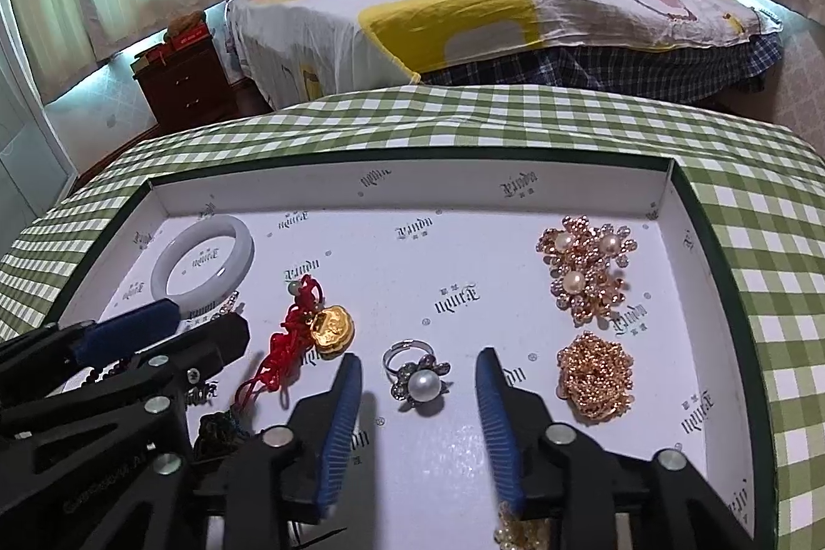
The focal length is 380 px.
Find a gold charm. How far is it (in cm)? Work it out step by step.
Pixel: (334, 329)
Opposite edges: (313, 339), (352, 320)
Size in pixels = sqrt((352 - 313)**2 + (339 - 320)**2) = 43 px
Actual size ~ 1.8 cm
Depth = focal length * actual size / size in pixels = 380 * 1.8 / 43 = 15.9 cm
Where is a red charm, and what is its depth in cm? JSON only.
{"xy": [289, 346], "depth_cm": 14.2}
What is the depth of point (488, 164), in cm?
17.3
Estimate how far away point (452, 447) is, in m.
0.12
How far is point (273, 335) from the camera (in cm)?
14.4
